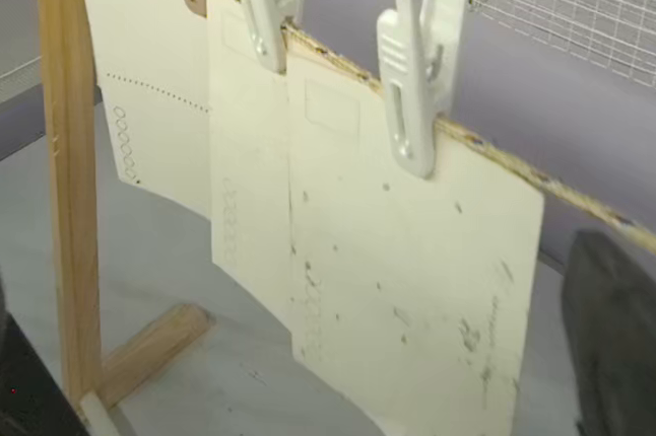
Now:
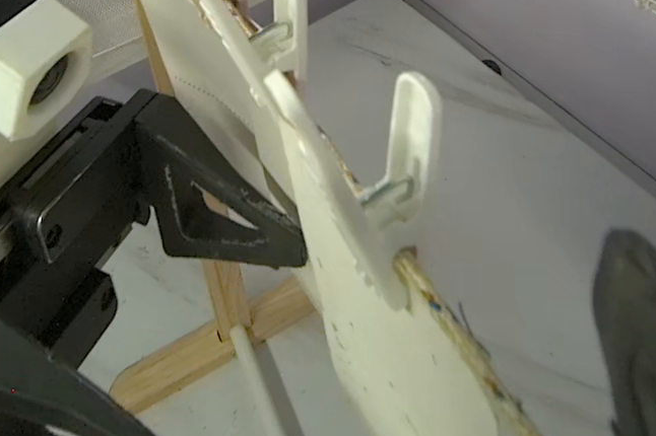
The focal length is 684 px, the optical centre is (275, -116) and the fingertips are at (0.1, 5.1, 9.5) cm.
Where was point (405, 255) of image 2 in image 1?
[440, 118]
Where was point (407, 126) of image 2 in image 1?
[430, 10]
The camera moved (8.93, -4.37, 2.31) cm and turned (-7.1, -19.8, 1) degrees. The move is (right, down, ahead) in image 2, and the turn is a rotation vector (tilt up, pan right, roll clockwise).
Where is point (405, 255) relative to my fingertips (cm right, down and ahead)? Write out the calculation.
Same point in image 1: (440, 118)
Lens distortion: small
Without the rotation = (440, 118) rotated by (7.1, 19.8, -1) degrees = (717, 50)
Parallax in x = 717 − 405 = 312 px
Pixels from centre = 717 − 275 = 442 px
Depth = (focal length × move right − pixels from centre × move ahead) ÷ parallax = (684 × 8.93 − 442 × 2.31) ÷ 312 = (6108.12 − 1021.02) ÷ 312 = 5087.1 ÷ 312 = 16.3 cm
Right of the camera ≈ 3.1 cm
Down from the camera ≈ 8.3 cm
Offset = (right, down, depth) − fingertips = (3.1, 8.3, 16.3) − (0.1, 5.1, 9.5) = (3.0, 3.2, 6.8) cm
Between the fingers? no
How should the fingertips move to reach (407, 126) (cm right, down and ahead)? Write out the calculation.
Same point in image 1: (430, 10)
Lens distortion: small
Without the rotation = (430, 10) rotated by (7.1, 19.8, -1) degrees = (709, -70)
Parallax in x = 709 − 407 = 302 px
Pixels from centre = 709 − 275 = 434 px
Depth = (focal length × move right − pixels from centre × move ahead) ÷ parallax = (684 × 8.93 − 434 × 2.31) ÷ 302 = (6108.12 − 1002.54) ÷ 302 = 5105.58 ÷ 302 = 16.9 cm
Right of the camera ≈ 3.3 cm
Down from the camera ≈ 5.6 cm
Offset = (right, down, depth) − fingertips = (3.3, 5.6, 16.9) − (0.1, 5.1, 9.5) = (3.2, 0.5, 7.4) cm
Between the fingers? no
